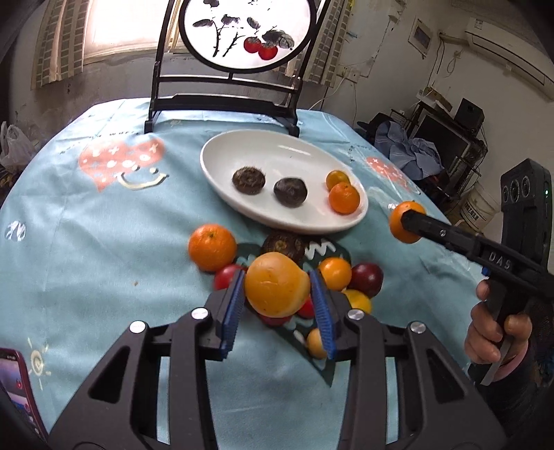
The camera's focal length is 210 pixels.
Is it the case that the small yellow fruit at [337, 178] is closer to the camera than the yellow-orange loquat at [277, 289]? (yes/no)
No.
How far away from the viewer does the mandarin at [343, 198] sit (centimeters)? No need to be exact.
Approximately 28 centimeters.
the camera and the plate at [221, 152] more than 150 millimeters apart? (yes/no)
Yes.
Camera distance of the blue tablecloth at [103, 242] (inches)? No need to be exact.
Approximately 6 inches.
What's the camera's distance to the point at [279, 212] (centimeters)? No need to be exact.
Approximately 27 centimeters.
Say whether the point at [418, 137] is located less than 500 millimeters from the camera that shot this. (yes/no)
No.
